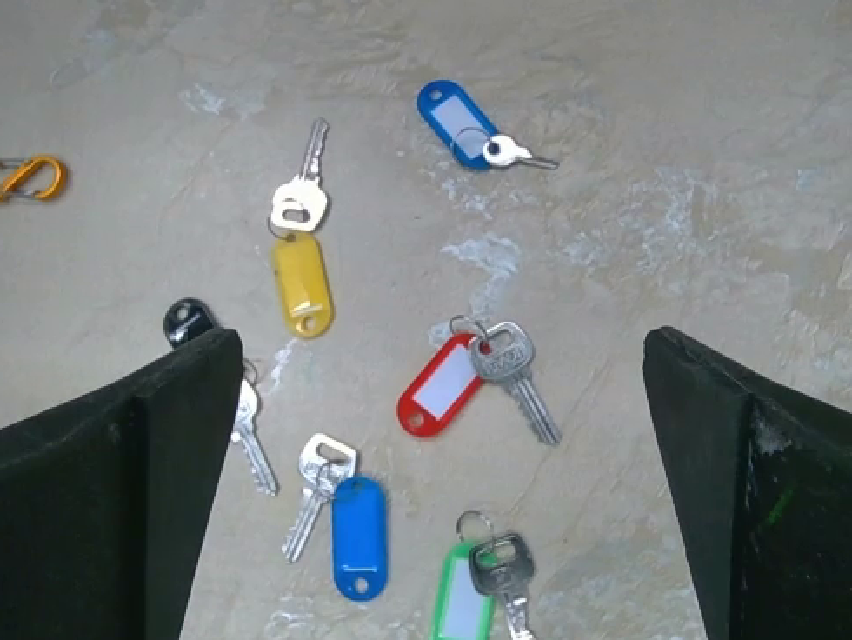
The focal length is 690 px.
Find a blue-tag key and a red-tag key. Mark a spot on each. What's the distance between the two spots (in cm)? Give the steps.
Blue-tag key: pixel (359, 513), depth ~ 27.6 cm
Red-tag key: pixel (444, 386), depth ~ 28.2 cm
Offset across the image ~ 6.1 cm
Depth offset = 28.2 - 27.6 = 0.6 cm
Straight-line distance = sqrt(offset across the image**2 + depth offset**2) = sqrt(6.1**2 + 0.6**2) = 6.1 cm
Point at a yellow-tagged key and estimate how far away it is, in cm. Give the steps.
Location: (298, 256)
Opposite edges: (292, 235), (313, 336)
Size in the image = sqrt((313 - 292)**2 + (336 - 235)**2) = 103 px
Physical size ~ 4.6 cm
Depth = focal length * physical size / size in the image = 690 * 4.6 / 103 = 30.8 cm
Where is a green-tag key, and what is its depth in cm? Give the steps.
Location: (463, 613)
Opposite edges: (436, 603), (493, 612)
Size in the image = sqrt((493 - 436)**2 + (612 - 603)**2) = 58 px
Physical size ~ 2.2 cm
Depth = focal length * physical size / size in the image = 690 * 2.2 / 58 = 26.2 cm
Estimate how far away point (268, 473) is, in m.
0.289
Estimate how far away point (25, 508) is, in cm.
7.4
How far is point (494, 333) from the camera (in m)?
0.285
